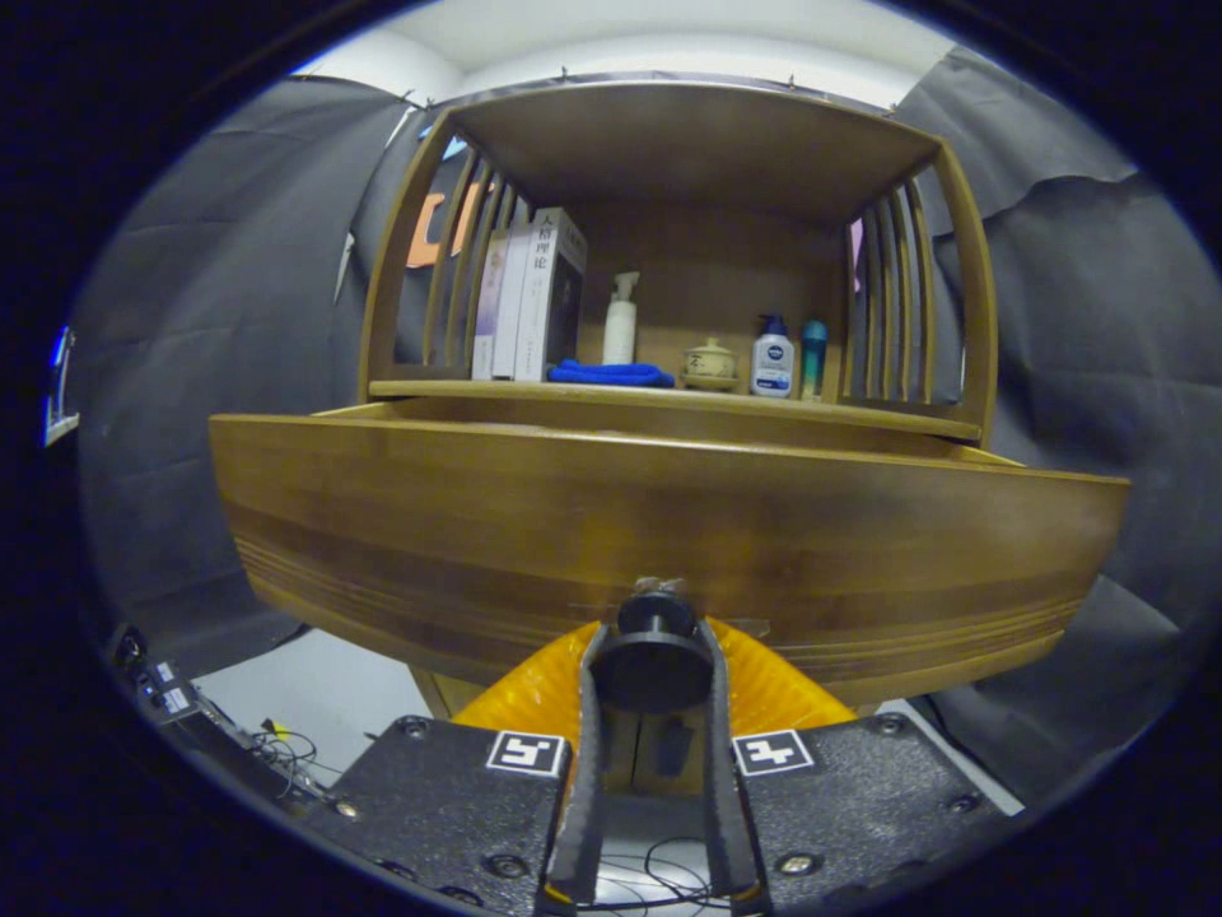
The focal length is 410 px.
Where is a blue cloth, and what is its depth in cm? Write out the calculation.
Pixel: (633, 373)
Edge pixels: (552, 370), (670, 376)
Apparent size = √((670 − 552)² + (376 − 370)²) = 118 px
Physical size ≈ 14.5 cm
Depth = focal length × physical size ÷ apparent size = 410 × 14.5 ÷ 118 = 50.4 cm
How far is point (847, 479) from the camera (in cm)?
12.7
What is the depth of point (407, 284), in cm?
84.9
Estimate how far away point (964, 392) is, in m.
0.281
